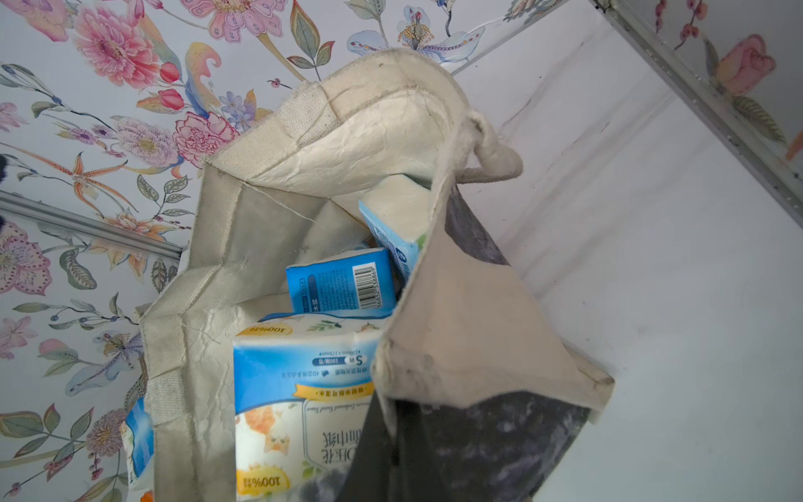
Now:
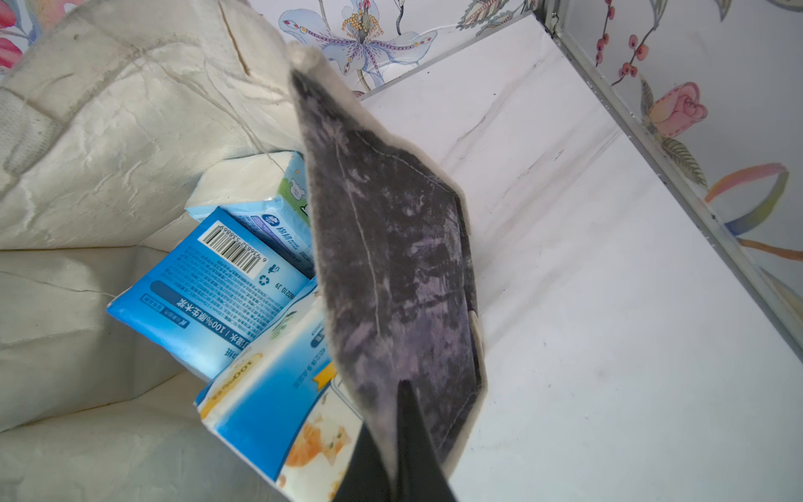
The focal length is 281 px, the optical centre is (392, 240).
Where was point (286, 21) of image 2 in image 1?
[353, 43]
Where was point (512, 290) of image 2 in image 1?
[553, 255]
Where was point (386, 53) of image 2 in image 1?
[437, 55]
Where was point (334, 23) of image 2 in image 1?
[391, 37]
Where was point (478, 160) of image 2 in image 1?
[522, 141]
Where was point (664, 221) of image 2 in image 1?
[721, 181]
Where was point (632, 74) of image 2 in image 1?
[694, 35]
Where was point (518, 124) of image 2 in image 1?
[563, 102]
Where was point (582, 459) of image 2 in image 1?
[618, 405]
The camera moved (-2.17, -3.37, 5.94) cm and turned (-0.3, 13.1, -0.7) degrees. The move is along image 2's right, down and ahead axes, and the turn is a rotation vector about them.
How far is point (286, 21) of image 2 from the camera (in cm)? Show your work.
In image 1: (353, 43)
Lens distortion: small, but non-square pixels can throw off triangulation
Depth by eye ~ 40.6 cm
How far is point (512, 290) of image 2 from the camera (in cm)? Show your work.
In image 1: (553, 255)
Lens distortion: small
Corrected for the turn = (553, 255) rotated by (0.3, -13.1, 0.7) degrees = (476, 254)
Parallax in x = 476 - 512 = -36 px
Pixels from centre = 476 - 392 = 84 px
Depth = (focal length * move right - pixels from centre * move ahead) / parallax = (281 * (-2.17) - 84 * 5.94) / (-36) = (-609.77 - 498.96) / (-36) = -1108.73 / (-36) = 30.8 cm
